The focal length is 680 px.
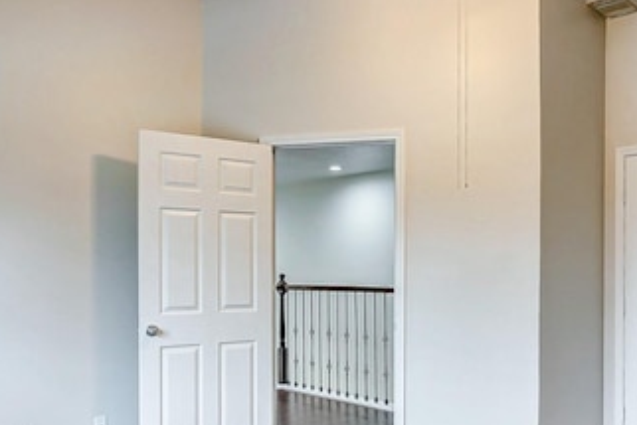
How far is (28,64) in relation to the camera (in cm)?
358

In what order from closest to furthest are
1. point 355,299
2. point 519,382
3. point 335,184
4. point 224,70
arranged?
point 519,382
point 224,70
point 355,299
point 335,184

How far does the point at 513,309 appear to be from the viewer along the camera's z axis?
3581mm

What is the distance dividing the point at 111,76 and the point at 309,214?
474 centimetres

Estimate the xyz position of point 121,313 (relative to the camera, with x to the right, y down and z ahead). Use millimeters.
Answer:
(-1086, 570, 3808)

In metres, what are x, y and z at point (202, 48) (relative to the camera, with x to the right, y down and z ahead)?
(-0.69, -0.98, 4.31)

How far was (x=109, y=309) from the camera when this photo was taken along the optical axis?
12.3ft

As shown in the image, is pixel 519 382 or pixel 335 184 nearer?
pixel 519 382

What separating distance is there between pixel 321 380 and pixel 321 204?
2.49 meters

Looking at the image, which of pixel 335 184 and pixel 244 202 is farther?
pixel 335 184

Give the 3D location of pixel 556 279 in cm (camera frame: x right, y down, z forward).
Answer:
(135, 38, 372)

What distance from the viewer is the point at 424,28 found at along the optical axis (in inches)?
154

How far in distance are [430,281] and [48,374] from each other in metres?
2.08

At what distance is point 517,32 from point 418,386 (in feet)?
6.64

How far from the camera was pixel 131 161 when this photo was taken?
3.92 m

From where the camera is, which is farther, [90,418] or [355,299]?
[355,299]

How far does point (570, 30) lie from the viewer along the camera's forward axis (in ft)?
13.0

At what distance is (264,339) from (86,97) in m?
1.63

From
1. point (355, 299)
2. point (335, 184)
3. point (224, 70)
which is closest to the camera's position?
point (224, 70)

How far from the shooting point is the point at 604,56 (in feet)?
14.1

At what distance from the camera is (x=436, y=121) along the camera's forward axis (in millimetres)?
3835

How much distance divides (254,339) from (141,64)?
5.53ft

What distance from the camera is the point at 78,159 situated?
3712 mm
